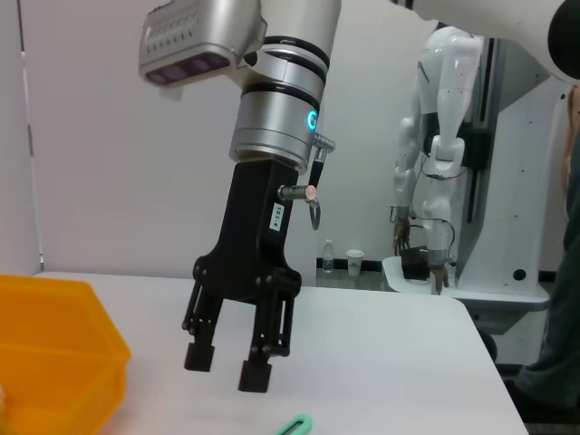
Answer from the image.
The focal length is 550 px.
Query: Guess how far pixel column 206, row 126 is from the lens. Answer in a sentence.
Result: Pixel column 206, row 126 has a depth from the camera of 735 mm.
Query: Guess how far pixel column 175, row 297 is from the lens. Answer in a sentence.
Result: From the lens, pixel column 175, row 297 is about 714 mm away.
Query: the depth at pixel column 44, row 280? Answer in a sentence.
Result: Pixel column 44, row 280 sits 450 mm from the camera.
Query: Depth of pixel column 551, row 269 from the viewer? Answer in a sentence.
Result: The camera sees pixel column 551, row 269 at a depth of 2717 mm.
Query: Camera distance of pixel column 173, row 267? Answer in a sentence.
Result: Pixel column 173, row 267 appears at a camera distance of 788 mm.
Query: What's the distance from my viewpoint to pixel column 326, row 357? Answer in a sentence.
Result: Seen from the camera, pixel column 326, row 357 lies at a depth of 578 mm.
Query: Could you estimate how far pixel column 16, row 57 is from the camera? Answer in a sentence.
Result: From the look of it, pixel column 16, row 57 is 716 mm from the camera.
